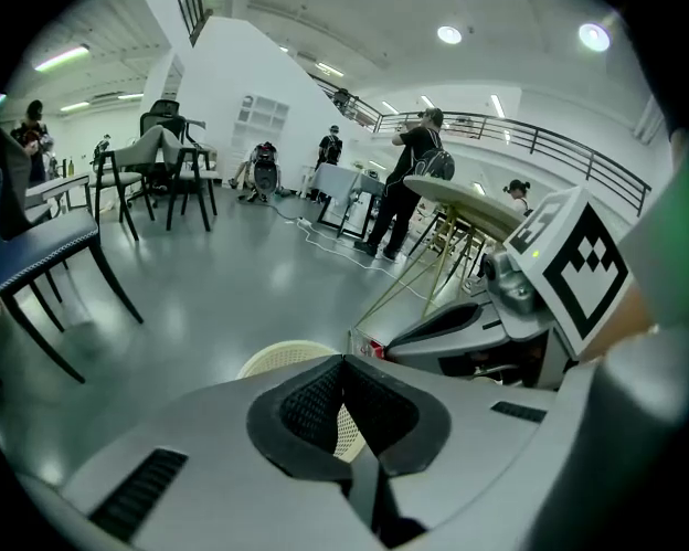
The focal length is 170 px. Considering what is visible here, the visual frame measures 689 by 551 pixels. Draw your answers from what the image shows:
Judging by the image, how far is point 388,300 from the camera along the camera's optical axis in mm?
1203

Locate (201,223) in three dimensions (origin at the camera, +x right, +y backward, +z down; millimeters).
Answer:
(-1316, -1215, -479)

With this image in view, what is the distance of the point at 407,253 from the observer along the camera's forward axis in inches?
102.20

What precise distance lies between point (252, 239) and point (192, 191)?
72.01 inches

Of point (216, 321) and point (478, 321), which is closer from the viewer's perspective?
point (478, 321)

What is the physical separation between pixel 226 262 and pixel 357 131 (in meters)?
6.678

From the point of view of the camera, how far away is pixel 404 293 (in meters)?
1.399

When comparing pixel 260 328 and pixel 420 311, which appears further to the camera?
pixel 420 311

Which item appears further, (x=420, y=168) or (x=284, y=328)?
(x=420, y=168)

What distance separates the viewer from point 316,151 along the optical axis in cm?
358.1

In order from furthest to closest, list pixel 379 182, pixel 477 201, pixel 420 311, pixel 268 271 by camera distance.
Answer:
pixel 379 182 > pixel 420 311 > pixel 268 271 > pixel 477 201

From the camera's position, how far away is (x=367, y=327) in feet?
2.981

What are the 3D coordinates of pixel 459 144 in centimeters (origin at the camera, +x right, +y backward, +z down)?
(291.6, -305.0, -329.0)

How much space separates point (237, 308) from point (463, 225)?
2.409 m

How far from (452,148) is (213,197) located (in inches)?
204.23

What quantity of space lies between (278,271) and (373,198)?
1563 mm

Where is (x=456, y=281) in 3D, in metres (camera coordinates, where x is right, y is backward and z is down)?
(1.740, -2.325, 0.088)

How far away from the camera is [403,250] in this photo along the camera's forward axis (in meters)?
2.639

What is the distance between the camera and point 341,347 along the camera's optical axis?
2.453 ft

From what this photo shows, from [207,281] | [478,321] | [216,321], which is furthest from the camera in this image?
[207,281]

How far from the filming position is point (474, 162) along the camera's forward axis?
3107 millimetres

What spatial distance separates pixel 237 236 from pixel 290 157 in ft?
10.538

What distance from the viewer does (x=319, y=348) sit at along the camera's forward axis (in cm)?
39.6
